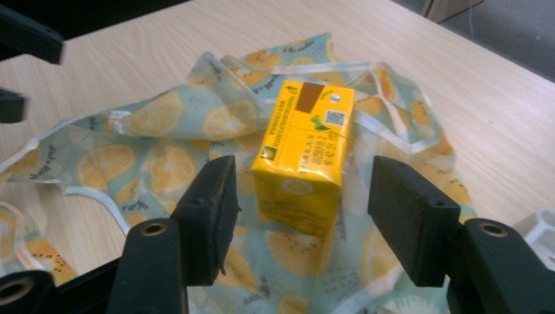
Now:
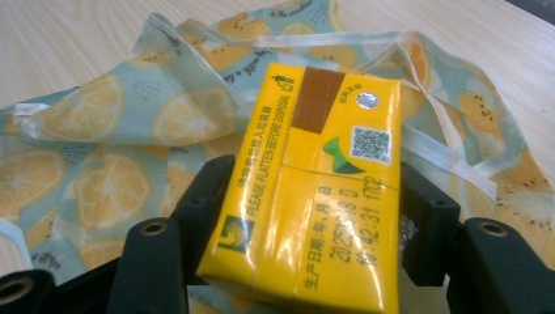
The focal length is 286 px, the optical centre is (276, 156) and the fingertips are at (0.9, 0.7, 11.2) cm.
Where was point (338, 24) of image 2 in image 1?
[333, 57]
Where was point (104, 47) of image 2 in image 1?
[158, 73]
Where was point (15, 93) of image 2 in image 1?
[96, 106]
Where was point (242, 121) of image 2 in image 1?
[263, 121]
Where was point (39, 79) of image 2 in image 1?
[113, 96]
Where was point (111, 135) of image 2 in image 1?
[174, 131]
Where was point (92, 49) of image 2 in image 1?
[149, 75]
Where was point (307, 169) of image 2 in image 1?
[302, 128]
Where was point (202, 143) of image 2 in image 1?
[233, 138]
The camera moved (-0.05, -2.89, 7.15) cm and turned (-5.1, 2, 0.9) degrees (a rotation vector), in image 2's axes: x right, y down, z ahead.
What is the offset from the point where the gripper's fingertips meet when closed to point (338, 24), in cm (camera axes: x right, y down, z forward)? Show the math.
In image 1: (333, 57)
Lens distortion: small
Corrected for the turn = (333, 57) rotated by (5.1, -2, -0.9) degrees = (323, 27)
Shift in x = 323 − 338 = -15 px
Pixels from centre = 323 − 276 = 47 px
Depth = (focal length × move right − pixels from centre × move ahead) ÷ shift = (286 × (-0.05) − 47 × 7.15) ÷ (-15) = (-14.3 − 336.05) ÷ (-15) = -350.35 ÷ (-15) = 23.4 cm
Right of the camera ≈ 5.1 cm
Down from the camera ≈ -10.9 cm
From the fingertips = (right, down, depth) − fingertips = (5.1, -10.9, 23.4) − (0.9, 0.7, 11.2) = (4.2, -11.6, 12.2) cm
Would closing now pinch that exact spot? no
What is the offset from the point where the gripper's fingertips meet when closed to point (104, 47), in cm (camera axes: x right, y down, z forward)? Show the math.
In image 1: (158, 73)
Lens distortion: small
Corrected for the turn = (158, 73) rotated by (5.1, -2, -0.9) degrees = (141, 45)
Shift in x = 141 − 104 = 37 px
Pixels from centre = 141 − 276 = -135 px
Depth = (focal length × move right − pixels from centre × move ahead) ÷ shift = (286 × (-0.05) − (-135) × 7.15) ÷ 37 = (-14.3 − (-965.25)) ÷ 37 = 950.95 ÷ 37 = 25.7 cm
Right of the camera ≈ -15.7 cm
Down from the camera ≈ -9.9 cm
From the fingertips = (right, down, depth) − fingertips = (-15.7, -9.9, 25.7) − (0.9, 0.7, 11.2) = (-16.6, -10.6, 14.5) cm
Would closing now pinch that exact spot? no
